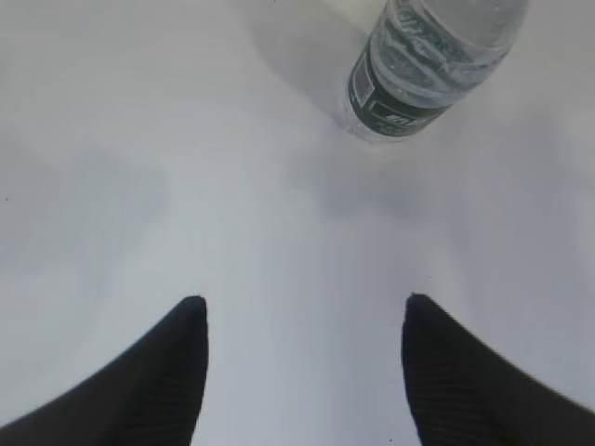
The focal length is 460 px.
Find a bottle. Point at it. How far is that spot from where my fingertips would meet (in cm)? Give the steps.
Where the fingertips would meet: at (306, 328), depth ≈ 12.0 cm
Bottle: at (430, 50), depth ≈ 18.7 cm
Ahead = object depth - fingertip depth = 18.7 - 12.0 = 6.7 cm
Right of the fingertips ≈ 5.2 cm
Down from the fingertips ≈ -9.6 cm
Distance = √(ahead² + right² + down²) = √(6.7² + 5.2² + (-9.6)²) = 12.8 cm
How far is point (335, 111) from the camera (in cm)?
29.6
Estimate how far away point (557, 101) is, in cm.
31.2
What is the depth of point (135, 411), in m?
0.072
